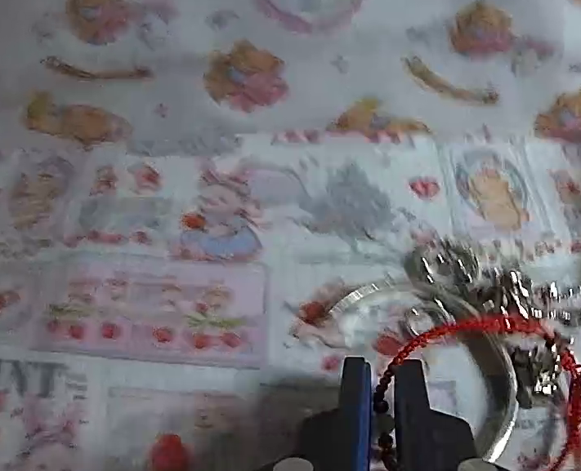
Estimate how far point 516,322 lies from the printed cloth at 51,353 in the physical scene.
140 mm.
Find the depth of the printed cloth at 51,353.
135 mm.
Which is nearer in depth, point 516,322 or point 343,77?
Point 516,322.
